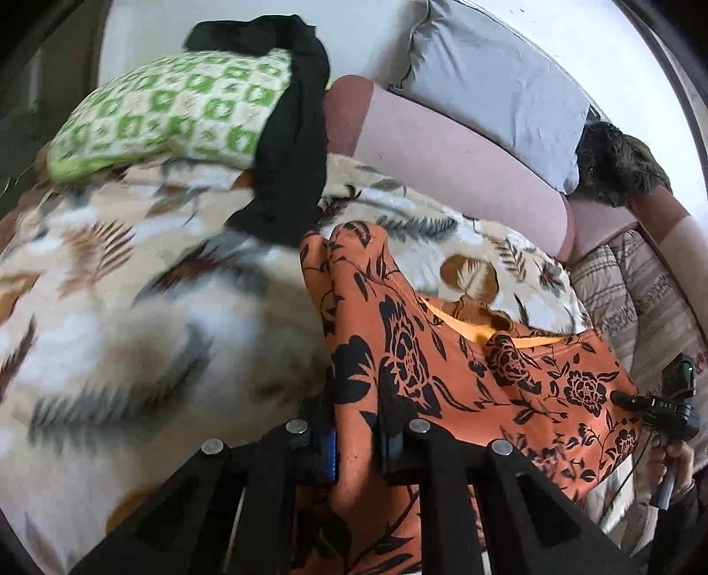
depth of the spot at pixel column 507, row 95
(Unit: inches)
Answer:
17.5in.
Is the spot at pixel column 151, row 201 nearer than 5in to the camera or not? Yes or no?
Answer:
No.
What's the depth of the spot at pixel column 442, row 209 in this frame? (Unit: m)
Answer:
0.511m.
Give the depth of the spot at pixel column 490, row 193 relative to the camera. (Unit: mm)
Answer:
525mm.
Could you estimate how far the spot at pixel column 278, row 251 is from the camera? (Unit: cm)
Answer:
32.0cm.
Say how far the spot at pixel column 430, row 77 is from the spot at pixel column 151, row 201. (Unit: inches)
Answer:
24.2in.
